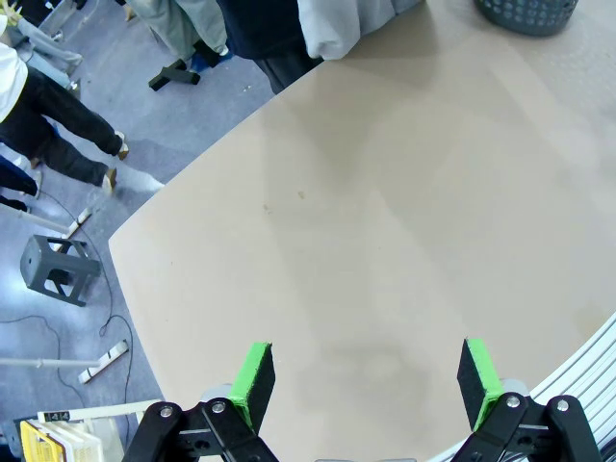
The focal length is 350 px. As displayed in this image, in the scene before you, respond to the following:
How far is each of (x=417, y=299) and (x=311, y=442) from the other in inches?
9.45

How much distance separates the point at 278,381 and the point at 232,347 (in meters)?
0.086

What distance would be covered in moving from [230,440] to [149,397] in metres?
1.841

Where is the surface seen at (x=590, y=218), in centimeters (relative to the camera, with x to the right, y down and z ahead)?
(38.1, -2.3, 35.7)

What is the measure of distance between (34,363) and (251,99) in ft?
5.661

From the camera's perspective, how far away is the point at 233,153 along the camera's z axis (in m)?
0.563

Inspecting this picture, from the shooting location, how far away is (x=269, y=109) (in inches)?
22.09

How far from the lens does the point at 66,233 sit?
6.492 ft

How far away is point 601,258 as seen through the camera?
0.342m

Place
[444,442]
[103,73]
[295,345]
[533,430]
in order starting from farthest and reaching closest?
[103,73] > [295,345] > [444,442] > [533,430]

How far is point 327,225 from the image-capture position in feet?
1.574

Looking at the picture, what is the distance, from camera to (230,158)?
1.848 feet

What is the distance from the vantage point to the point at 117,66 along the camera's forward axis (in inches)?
90.62

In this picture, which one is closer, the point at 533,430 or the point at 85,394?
the point at 533,430

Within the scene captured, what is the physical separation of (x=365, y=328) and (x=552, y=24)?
57.0 centimetres

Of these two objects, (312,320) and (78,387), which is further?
(78,387)

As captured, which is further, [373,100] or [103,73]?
[103,73]

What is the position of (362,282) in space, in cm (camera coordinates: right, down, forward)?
(7.2, 6.1, 44.7)

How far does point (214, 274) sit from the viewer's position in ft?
1.715

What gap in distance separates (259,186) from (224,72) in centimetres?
162.4

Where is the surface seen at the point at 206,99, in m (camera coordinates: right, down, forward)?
(-0.574, -0.775, 1.823)

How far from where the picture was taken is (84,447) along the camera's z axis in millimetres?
1001

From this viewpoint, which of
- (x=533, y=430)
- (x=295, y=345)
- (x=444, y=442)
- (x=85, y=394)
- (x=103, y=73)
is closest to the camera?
(x=533, y=430)
